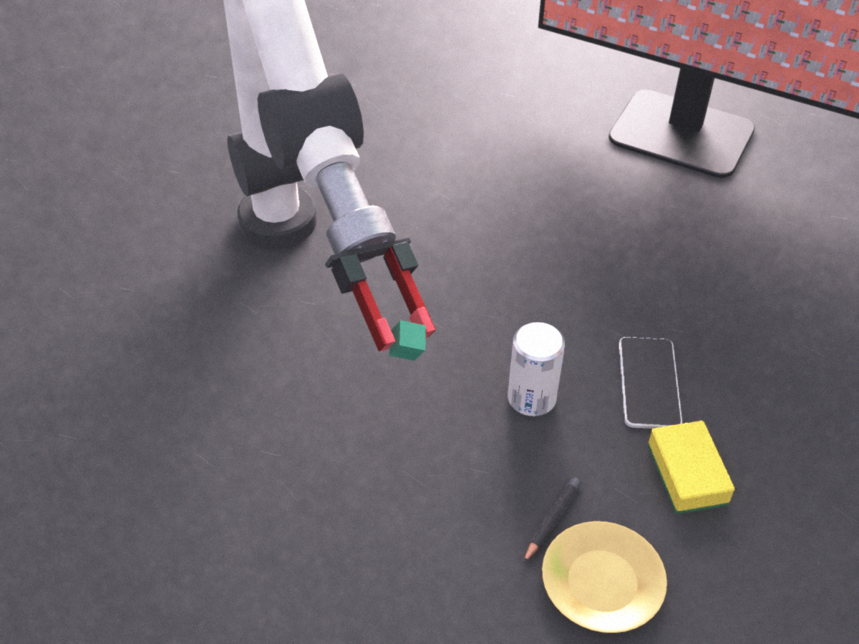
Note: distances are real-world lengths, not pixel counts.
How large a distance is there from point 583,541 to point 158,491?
53.4 centimetres

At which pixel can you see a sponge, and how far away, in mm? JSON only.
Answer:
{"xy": [690, 467], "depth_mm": 1339}

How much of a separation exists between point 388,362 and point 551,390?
0.788 ft

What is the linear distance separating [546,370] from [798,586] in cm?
39.4

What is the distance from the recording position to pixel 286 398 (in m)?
1.45

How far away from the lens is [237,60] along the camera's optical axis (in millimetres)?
1427

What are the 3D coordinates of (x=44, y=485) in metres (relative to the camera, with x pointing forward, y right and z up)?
(1.356, -0.487, -0.207)

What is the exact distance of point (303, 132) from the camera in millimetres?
1232

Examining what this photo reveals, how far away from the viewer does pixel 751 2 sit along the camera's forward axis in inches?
63.98

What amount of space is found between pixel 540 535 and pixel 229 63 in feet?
3.69

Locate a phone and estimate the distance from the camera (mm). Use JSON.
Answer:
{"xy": [649, 383], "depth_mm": 1466}

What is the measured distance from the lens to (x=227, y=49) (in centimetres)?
201.1

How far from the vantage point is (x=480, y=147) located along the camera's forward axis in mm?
1820

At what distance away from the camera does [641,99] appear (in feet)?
6.23

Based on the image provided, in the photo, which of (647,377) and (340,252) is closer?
(340,252)

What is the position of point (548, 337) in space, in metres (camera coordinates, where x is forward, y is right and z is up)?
(1.369, 0.152, -0.020)

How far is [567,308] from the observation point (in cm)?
157.0

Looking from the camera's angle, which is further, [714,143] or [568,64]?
[568,64]

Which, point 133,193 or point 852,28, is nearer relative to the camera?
point 852,28
